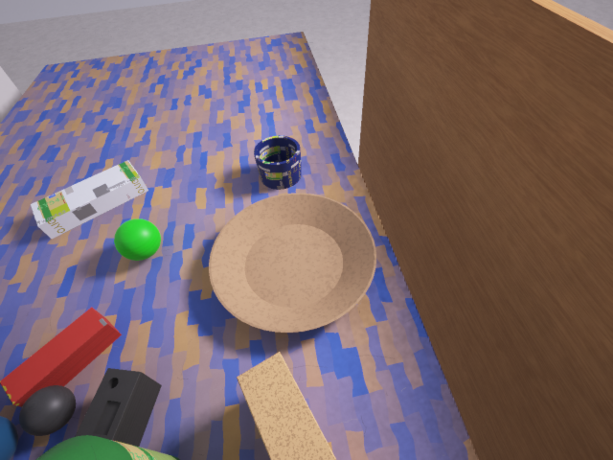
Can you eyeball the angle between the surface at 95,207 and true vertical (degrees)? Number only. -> 0
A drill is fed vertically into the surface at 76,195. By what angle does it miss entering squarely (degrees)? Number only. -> 0
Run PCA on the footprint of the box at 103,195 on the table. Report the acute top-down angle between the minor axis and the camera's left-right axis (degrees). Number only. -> 55
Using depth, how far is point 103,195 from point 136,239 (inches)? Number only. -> 5.5
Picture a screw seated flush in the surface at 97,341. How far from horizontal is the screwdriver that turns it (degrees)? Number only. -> 0
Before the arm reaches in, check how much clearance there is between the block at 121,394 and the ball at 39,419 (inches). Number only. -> 1.4
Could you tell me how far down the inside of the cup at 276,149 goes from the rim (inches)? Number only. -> 1.9
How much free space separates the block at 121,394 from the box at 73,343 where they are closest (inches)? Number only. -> 2.2
